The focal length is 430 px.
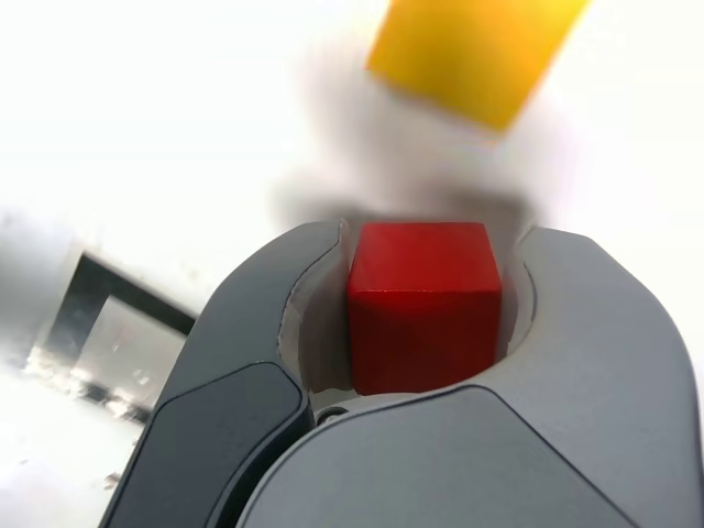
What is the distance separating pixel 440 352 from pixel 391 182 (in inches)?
2.87

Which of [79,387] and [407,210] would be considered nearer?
[407,210]

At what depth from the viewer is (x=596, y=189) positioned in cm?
15.6

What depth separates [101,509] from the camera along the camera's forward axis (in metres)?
0.332

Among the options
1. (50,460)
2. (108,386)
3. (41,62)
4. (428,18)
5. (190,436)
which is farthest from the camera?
(50,460)

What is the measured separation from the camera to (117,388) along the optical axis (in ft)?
0.810

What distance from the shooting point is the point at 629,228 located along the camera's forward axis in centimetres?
16.2

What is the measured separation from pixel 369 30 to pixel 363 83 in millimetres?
16

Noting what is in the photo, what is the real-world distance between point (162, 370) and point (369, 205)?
0.151 m

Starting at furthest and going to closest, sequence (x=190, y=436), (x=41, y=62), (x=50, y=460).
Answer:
(x=50, y=460) → (x=41, y=62) → (x=190, y=436)

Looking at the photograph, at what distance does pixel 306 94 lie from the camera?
0.485 ft

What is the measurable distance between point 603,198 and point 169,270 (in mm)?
182

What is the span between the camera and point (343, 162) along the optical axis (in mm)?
160

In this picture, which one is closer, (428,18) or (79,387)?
(428,18)

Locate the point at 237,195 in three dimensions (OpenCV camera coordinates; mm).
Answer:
(-45, -28, 172)

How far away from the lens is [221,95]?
0.495 feet

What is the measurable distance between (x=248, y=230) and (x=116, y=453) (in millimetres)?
210

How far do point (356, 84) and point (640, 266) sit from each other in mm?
132

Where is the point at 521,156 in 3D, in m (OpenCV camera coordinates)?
(0.062, -0.038, 0.152)

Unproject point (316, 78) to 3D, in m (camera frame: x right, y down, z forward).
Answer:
(-0.011, -0.063, 0.145)

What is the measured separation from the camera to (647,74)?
0.439 feet

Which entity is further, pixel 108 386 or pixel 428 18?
pixel 108 386

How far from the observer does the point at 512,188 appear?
0.520 ft
